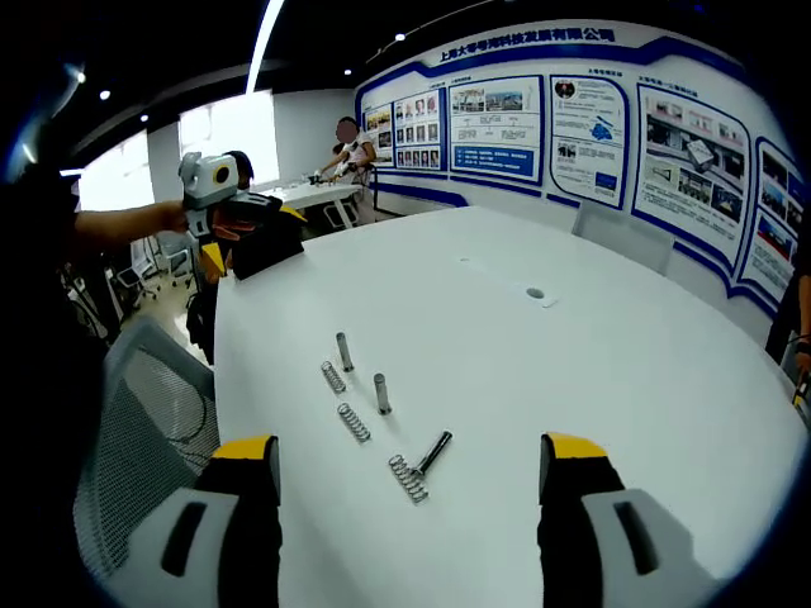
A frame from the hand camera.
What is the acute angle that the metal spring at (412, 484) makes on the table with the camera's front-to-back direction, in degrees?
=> ~31 deg.
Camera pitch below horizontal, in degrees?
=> ~32 deg.
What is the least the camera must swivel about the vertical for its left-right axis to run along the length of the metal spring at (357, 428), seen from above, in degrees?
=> ~51 deg.
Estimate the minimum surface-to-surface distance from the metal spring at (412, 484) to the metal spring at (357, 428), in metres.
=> ~0.036 m.
